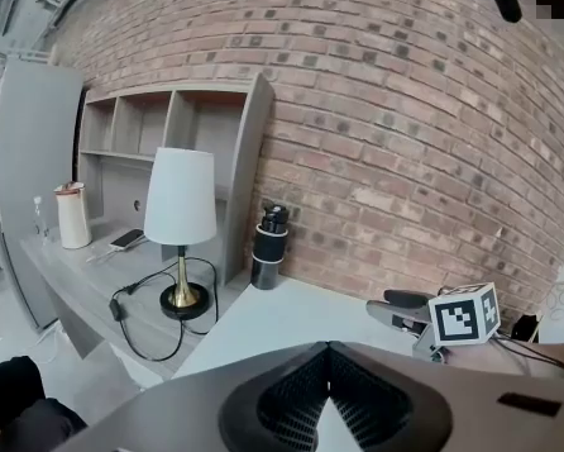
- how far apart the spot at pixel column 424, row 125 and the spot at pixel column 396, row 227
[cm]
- 31.9cm
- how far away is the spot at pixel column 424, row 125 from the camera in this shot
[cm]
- 43.1cm
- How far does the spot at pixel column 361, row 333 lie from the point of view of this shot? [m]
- 0.446m
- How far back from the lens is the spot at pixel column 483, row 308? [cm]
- 13.1cm
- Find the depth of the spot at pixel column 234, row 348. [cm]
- 36.7cm
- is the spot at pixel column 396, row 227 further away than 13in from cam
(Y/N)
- Y
